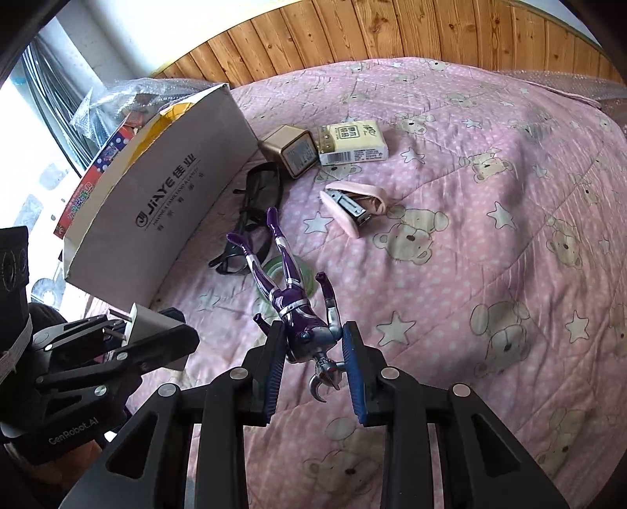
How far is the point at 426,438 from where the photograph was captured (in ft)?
0.154

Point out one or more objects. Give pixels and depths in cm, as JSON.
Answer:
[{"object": "quilt", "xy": [490, 219], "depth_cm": 15.7}]

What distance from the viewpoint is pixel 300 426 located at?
5.55 inches

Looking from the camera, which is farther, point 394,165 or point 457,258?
point 394,165

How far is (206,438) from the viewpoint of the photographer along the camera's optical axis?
0.047 metres

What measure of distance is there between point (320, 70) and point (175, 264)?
54.9 cm

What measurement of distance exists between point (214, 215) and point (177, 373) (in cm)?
19.6

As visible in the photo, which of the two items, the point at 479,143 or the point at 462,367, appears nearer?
the point at 462,367

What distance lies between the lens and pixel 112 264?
19.5cm

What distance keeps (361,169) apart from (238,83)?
667 millimetres

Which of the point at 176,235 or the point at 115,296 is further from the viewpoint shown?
the point at 176,235

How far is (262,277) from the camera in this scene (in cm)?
14.4

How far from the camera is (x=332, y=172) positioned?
0.845 feet

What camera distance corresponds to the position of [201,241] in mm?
273

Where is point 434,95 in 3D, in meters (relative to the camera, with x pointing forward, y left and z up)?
(0.286, -0.197, 0.278)

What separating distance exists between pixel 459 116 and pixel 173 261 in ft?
1.437

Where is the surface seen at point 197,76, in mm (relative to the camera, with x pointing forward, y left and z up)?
(576, 408, 660)

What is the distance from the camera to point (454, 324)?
0.132 m
